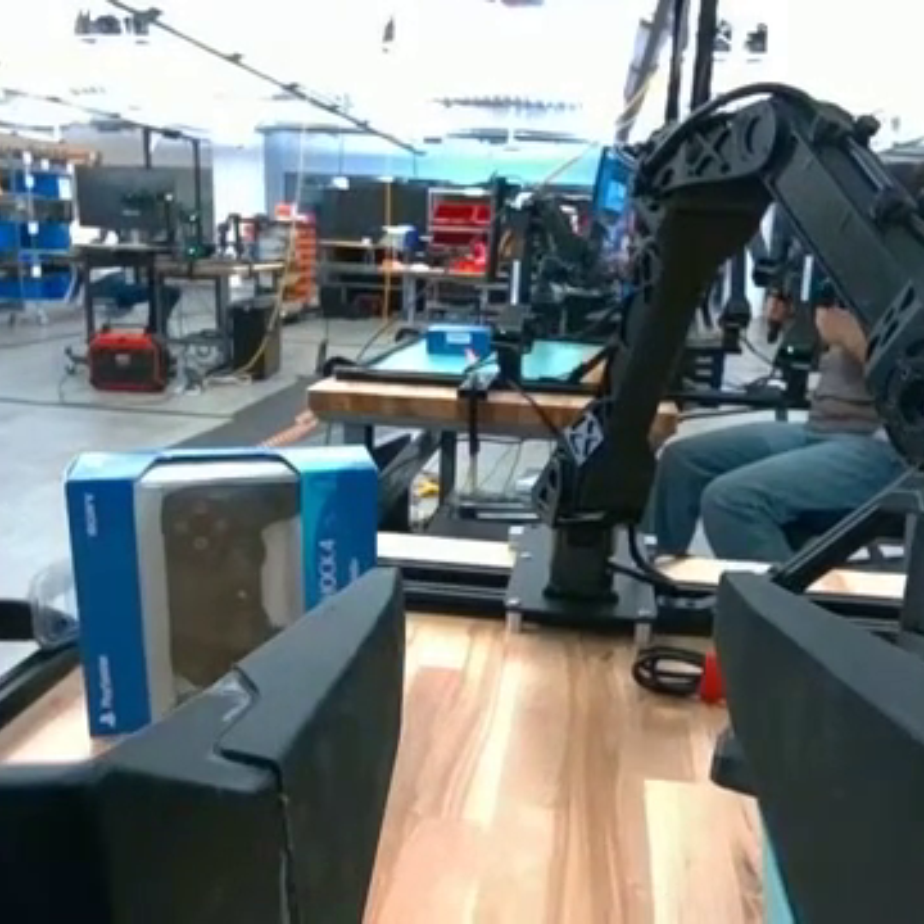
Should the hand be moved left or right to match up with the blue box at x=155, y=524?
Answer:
To center on the blue box at x=155, y=524, the arm must translate left.
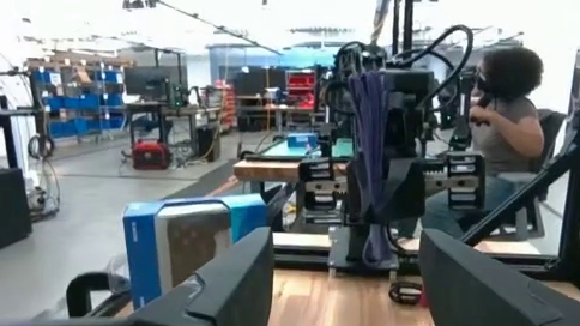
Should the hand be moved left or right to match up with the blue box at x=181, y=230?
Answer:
To center on the blue box at x=181, y=230, the arm must translate left.
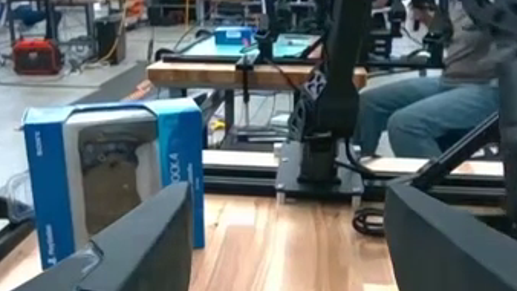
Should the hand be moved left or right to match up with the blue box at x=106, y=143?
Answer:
To center on the blue box at x=106, y=143, the arm must translate left.
